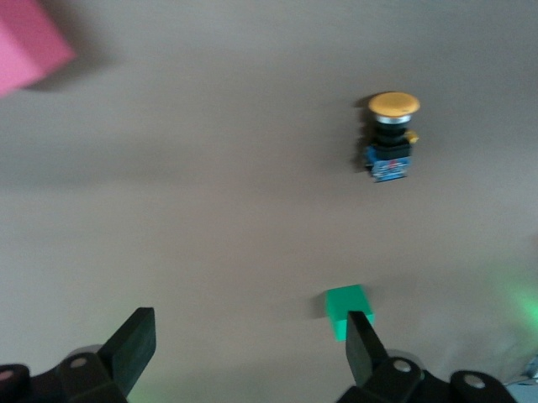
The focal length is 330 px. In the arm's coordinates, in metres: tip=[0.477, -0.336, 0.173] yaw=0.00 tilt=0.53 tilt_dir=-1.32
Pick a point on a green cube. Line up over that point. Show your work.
Green cube: pixel (342, 300)
Spot straight below the gripper: (231, 163)
Offset right in the picture ~ 0.130 m
Offset up in the picture ~ -0.215 m
Picture right, in the arm's axes = (cos(yaw), sin(yaw)) = (cos(0.00), sin(0.00)) = (1.000, 0.000)
Picture up, in the arm's axes = (-sin(yaw), cos(yaw)) = (0.000, 1.000)
Move = offset right * picture right + offset up * picture up = 0.130 * (1.000, 0.000) + (-0.215) * (0.000, 1.000) = (0.130, -0.215) m
New position = tip + move = (0.477, -0.336) + (0.130, -0.215) = (0.607, -0.551) m
Distance to move = sqrt(0.130**2 + (-0.215)**2) = 0.251 m
Lined up to begin with (within 0.02 m)? 0.251 >= 0.02, so no
